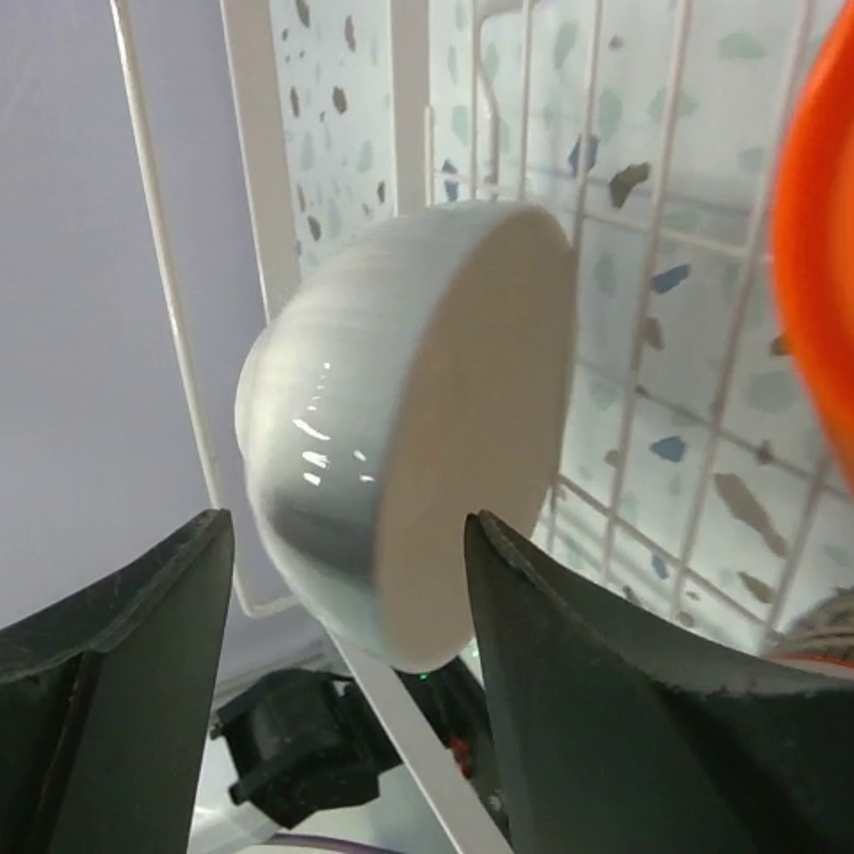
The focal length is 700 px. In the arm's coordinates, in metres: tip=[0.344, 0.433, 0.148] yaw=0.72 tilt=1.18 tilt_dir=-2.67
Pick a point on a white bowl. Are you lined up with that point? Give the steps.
White bowl: at (402, 392)
Spot straight below the gripper: (345, 522)
Gap right in the image ≈ 0.000 m
Gap up in the image ≈ 0.030 m
Image right, in the arm's axes = (cos(yaw), sin(yaw)) = (cos(0.72), sin(0.72)) = (0.752, 0.659)
Image up, in the arm's axes = (-sin(yaw), cos(yaw)) = (-0.659, 0.752)
Move = gap right · image right + gap up · image up = 0.000 · (0.752, 0.659) + 0.030 · (-0.659, 0.752) = (-0.020, 0.023) m
New position = tip + move = (0.344, 0.433) + (-0.020, 0.023) = (0.324, 0.456) m
Length of the move = √((-0.020)² + 0.023²) = 0.030 m
Lined up (within 0.02 m)? 0.030 ≥ 0.02, so no
